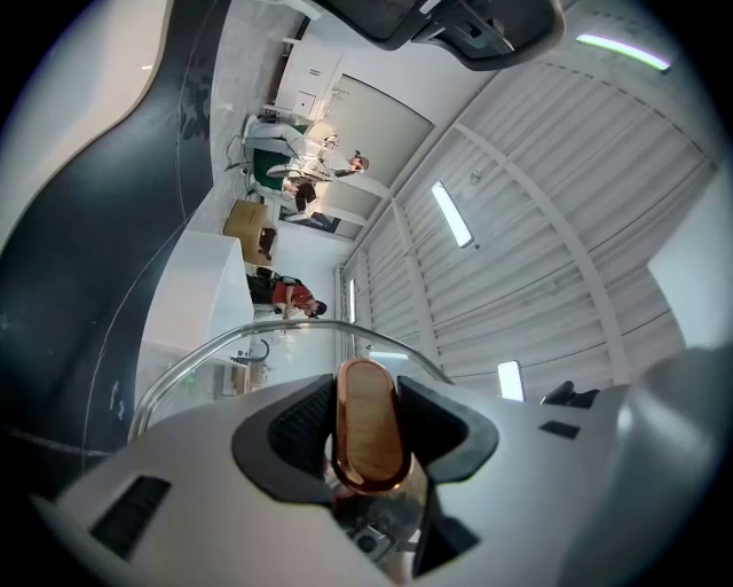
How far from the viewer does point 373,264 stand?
13.964ft

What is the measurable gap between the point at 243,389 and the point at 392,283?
3263mm

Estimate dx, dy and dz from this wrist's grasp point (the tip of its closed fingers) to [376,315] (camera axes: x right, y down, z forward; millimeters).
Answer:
(227, 499, 3690)

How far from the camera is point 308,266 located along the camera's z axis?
519.1 cm

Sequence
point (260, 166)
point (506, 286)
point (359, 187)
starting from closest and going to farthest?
1. point (506, 286)
2. point (260, 166)
3. point (359, 187)

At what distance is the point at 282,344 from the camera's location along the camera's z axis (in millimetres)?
3907

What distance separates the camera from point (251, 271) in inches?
150.86

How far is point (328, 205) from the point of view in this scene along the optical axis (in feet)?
12.290

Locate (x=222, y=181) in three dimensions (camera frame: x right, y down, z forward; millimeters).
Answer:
(-1521, -1166, 1341)

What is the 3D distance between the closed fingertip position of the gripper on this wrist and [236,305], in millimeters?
1547

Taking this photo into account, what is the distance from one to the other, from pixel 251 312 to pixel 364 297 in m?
2.601

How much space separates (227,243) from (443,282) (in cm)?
243.1

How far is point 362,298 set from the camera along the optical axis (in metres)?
4.082

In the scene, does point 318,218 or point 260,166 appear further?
point 318,218

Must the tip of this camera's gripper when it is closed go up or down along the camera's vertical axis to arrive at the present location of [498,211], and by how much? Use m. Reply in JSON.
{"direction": "up", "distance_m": 0.988}

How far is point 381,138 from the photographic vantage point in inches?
96.72

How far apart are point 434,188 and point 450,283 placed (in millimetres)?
1390

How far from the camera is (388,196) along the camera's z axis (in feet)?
11.710

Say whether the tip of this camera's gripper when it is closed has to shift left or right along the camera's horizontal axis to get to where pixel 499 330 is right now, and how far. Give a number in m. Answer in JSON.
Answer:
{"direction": "right", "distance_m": 1.388}

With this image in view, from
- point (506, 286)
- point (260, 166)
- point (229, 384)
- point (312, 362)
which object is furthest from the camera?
point (312, 362)

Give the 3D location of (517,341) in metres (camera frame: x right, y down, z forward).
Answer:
(1.474, 0.488, 1.331)

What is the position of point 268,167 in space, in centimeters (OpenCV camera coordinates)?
(-143.2, -182.0, 203.6)

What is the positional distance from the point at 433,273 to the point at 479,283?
30.50 inches

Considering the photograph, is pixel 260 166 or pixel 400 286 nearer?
pixel 260 166

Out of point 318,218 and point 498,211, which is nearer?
point 498,211

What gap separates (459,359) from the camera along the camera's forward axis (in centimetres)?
188.2

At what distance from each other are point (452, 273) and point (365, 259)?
109.38 inches
